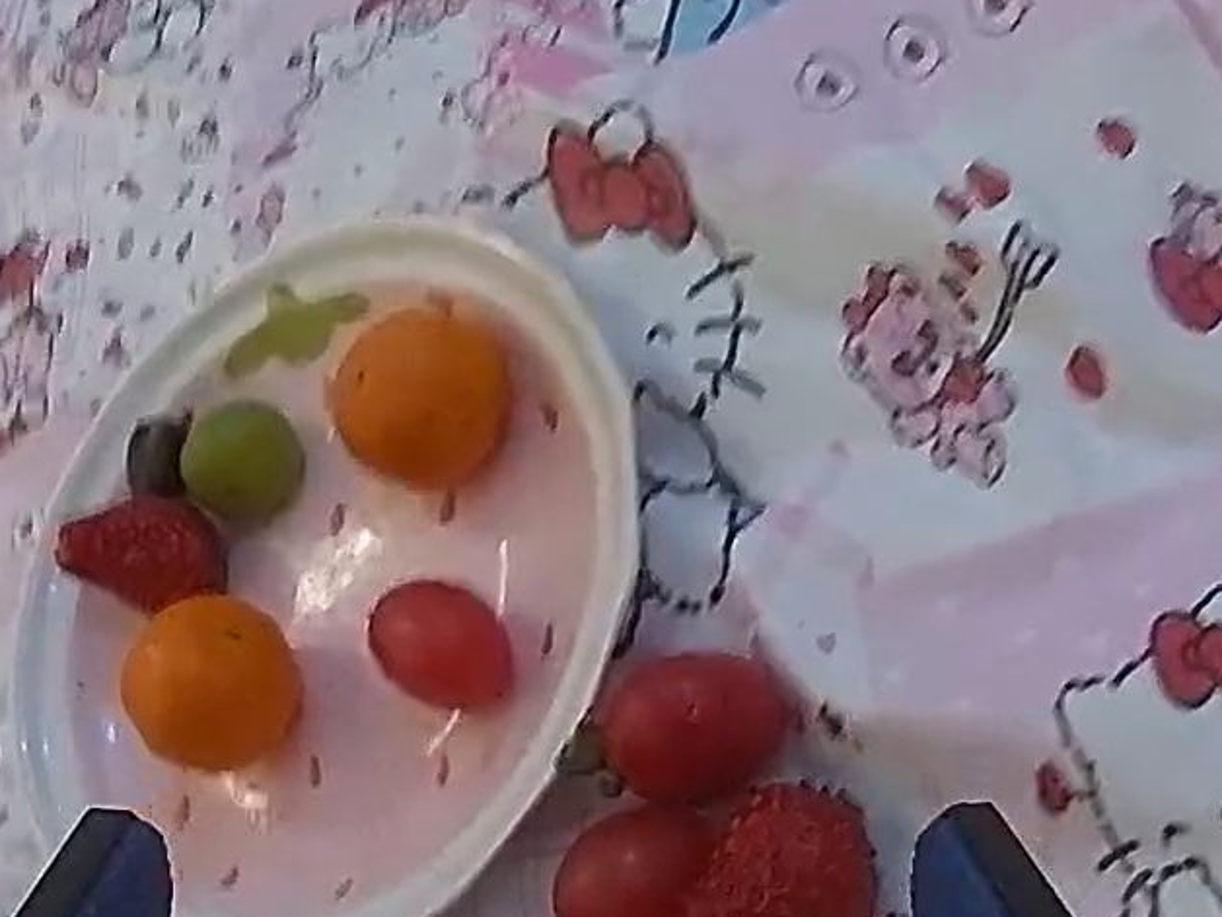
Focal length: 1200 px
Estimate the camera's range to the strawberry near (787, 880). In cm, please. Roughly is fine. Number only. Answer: 19
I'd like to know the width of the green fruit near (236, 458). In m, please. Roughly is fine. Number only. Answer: 0.04
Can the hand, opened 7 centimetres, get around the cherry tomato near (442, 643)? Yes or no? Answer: Yes
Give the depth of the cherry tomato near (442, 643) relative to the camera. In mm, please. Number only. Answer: 259
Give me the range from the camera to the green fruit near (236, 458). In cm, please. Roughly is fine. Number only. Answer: 32
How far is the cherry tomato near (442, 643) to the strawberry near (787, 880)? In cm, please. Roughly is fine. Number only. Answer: 10
